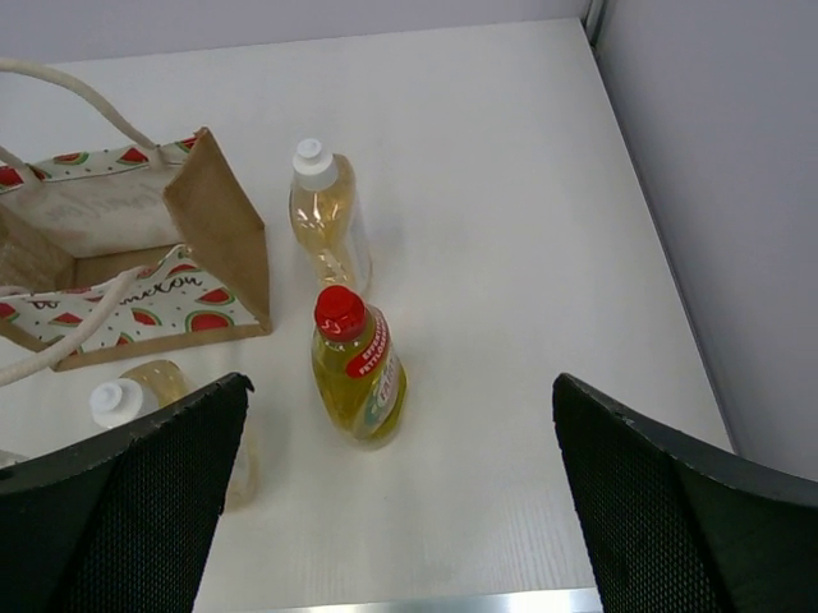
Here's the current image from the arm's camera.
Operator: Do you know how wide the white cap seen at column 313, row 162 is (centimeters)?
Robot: 3.0 centimeters wide.
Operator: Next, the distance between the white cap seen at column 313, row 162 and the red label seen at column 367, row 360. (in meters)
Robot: Approximately 0.152 meters.
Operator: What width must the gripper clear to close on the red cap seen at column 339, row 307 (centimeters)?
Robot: It measures about 2.8 centimeters.
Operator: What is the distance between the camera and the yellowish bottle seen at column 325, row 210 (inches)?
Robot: The yellowish bottle seen at column 325, row 210 sits about 15.0 inches away.
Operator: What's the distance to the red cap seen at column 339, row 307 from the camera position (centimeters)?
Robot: Its depth is about 28.6 centimeters.
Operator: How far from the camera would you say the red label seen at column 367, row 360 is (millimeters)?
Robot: About 316 millimeters.
